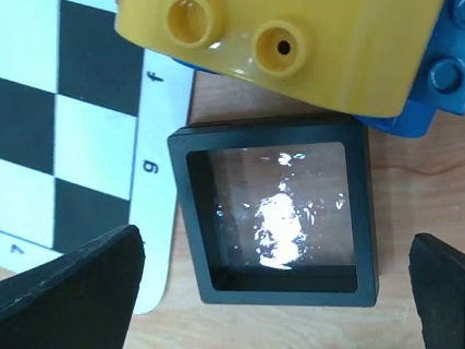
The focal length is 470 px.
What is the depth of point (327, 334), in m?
0.200
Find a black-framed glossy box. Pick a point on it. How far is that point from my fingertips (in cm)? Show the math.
Where the fingertips would meet: at (273, 238), depth: about 14.9 cm
Black-framed glossy box: at (282, 244), depth: about 19.0 cm
Ahead = object depth - fingertip depth = 19.0 - 14.9 = 4.1 cm
Right of the fingertips: about 0.2 cm
Down from the fingertips: about 0.8 cm
Total distance = sqrt(ahead^2 + right^2 + down^2) = sqrt(4.1^2 + 0.2^2 + 0.8^2) = 4.2 cm
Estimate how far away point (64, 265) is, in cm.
10.7
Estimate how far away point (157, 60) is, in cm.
17.4
